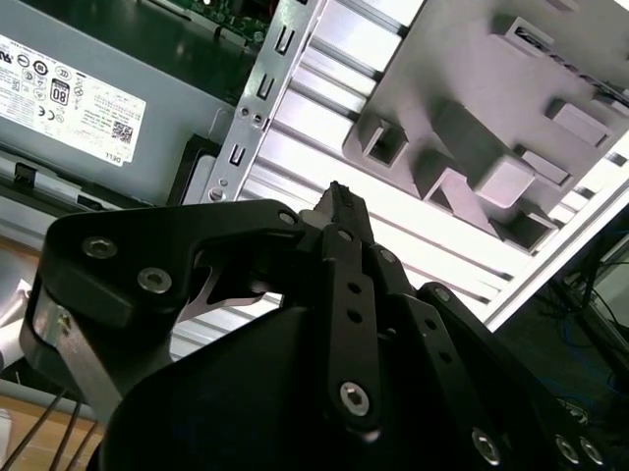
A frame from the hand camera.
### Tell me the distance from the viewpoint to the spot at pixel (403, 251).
Its depth is about 43.2 centimetres.

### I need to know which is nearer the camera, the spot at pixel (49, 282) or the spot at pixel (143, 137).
Looks like the spot at pixel (49, 282).

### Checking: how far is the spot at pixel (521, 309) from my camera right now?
Somewhere near 151.3 centimetres.

